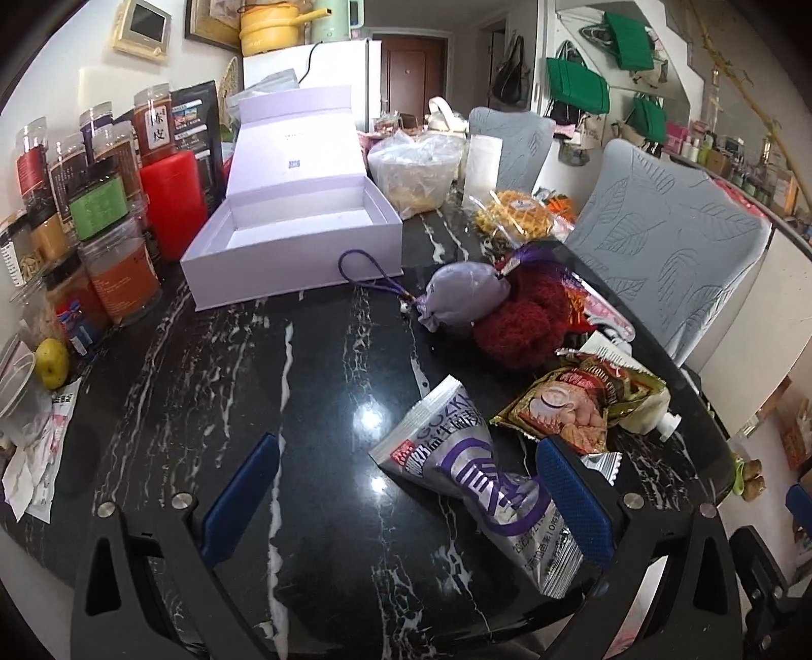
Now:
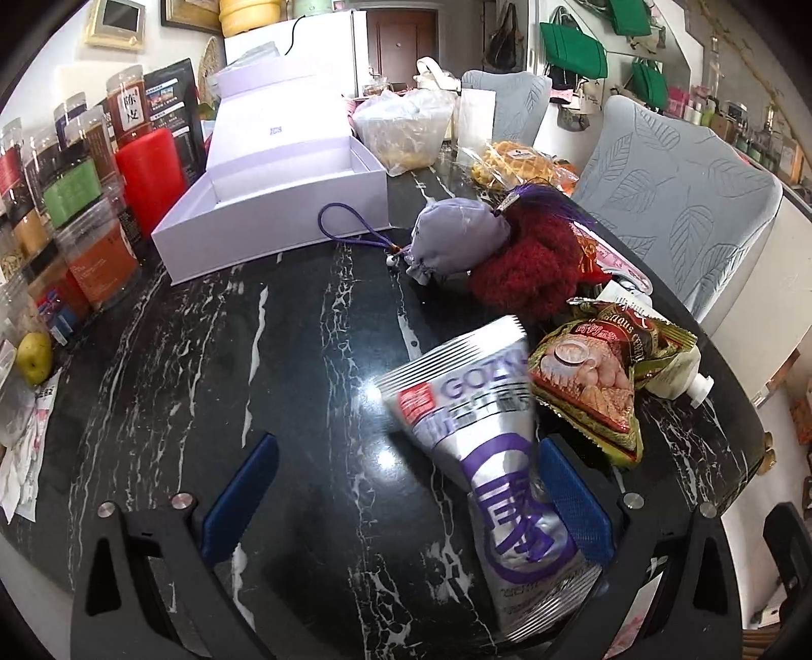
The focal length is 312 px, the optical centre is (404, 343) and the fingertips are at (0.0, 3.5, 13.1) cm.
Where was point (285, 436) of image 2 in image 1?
[316, 459]
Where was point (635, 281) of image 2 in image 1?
[618, 328]
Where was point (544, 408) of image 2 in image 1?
[531, 442]
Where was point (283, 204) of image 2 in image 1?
[307, 247]
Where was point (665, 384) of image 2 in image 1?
[636, 421]
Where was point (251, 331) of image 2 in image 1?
[280, 364]
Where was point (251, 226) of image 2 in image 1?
[277, 265]
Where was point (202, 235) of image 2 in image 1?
[229, 268]
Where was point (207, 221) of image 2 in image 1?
[234, 255]
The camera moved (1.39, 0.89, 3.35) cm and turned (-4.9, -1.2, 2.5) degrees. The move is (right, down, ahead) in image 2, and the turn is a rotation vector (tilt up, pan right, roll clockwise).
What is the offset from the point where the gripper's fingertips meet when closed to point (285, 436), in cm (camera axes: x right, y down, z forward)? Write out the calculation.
Match in image 1: (316, 459)
Lens distortion: small
With the camera's turn undone = (316, 459) rotated by (4.9, 1.2, -2.5) degrees = (330, 432)
Parallax in x = 330 - 285 = 45 px
Pixels from centre = 330 - 404 = -74 px
Depth = (focal length · move right - pixels from centre · move ahead) / parallax = (312 · 1.39 - (-74) · 3.35) / 45 = (433.68 - (-247.9)) / 45 = 681.58 / 45 = 15.1 cm
Right of the camera ≈ -6.3 cm
Down from the camera ≈ 4.9 cm
From the fingertips = (right, down, depth) - fingertips = (-6.3, 4.9, 15.1) - (0.0, 3.5, 13.1) = (-6.3, 1.4, 2.0) cm
If I closed now, would that point be between the fingertips? no
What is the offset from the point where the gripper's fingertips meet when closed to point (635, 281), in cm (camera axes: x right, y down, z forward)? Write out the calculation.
Match in image 1: (618, 328)
Lens distortion: too large to triangulate
Depth by eye ≈ 21.3 cm
Right of the camera ≈ 20.1 cm
Down from the camera ≈ -5.5 cm
From the fingertips = (right, down, depth) - fingertips = (20.1, -5.5, 21.3) - (0.0, 3.5, 13.1) = (20.1, -9.0, 8.2) cm
If I closed now, would that point be between the fingertips? no
